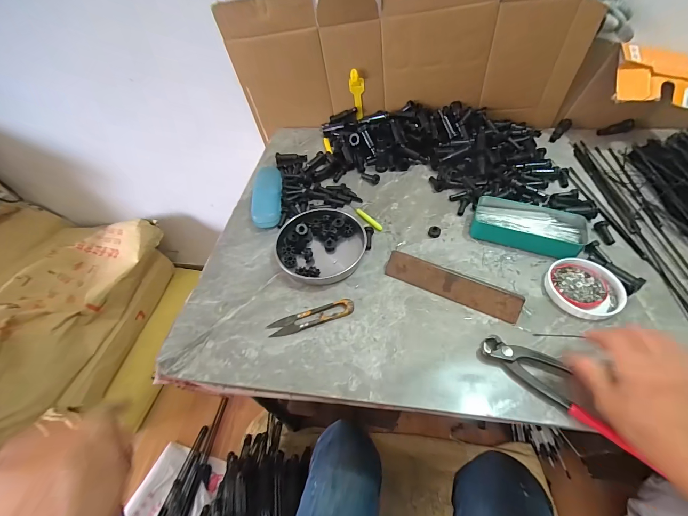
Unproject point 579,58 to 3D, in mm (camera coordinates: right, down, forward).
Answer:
(440, -373, 556)

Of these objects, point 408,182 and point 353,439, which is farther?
point 408,182

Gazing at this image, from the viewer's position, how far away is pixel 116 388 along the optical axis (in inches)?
38.92

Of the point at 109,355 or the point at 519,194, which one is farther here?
the point at 109,355

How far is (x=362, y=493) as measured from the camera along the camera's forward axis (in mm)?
472

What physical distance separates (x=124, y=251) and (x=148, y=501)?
32.55 inches

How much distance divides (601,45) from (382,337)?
0.696 metres

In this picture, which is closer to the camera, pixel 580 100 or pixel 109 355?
pixel 580 100

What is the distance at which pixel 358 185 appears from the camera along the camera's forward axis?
1.937 feet

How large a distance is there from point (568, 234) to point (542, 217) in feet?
0.141

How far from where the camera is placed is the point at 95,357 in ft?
3.030

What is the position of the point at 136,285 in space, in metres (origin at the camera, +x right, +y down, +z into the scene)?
(-0.724, 0.098, 1.038)

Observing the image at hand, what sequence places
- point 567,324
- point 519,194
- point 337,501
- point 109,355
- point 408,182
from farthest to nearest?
point 109,355
point 408,182
point 519,194
point 337,501
point 567,324

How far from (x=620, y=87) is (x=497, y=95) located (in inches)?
8.03

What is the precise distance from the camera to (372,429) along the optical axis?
97.1cm

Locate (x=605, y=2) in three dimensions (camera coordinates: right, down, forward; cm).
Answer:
(43.7, -42.7, 49.9)

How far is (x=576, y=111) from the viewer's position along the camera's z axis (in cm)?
64.9

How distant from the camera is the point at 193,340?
0.404m

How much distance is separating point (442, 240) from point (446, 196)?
108 millimetres

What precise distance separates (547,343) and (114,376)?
1.211m

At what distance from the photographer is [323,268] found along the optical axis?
462 millimetres

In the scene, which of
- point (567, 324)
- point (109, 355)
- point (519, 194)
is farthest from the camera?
point (109, 355)

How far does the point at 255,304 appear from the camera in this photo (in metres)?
0.435
